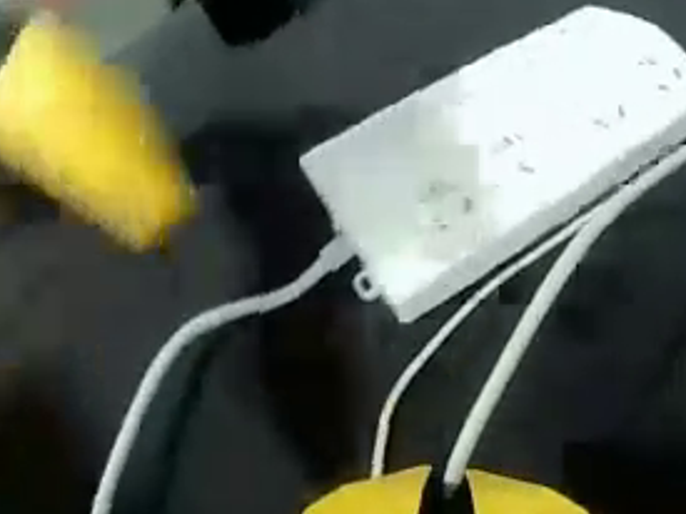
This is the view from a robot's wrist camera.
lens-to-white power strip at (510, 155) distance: 22.0 cm
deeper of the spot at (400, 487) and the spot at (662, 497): the spot at (662, 497)
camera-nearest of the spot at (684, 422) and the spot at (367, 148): the spot at (684, 422)
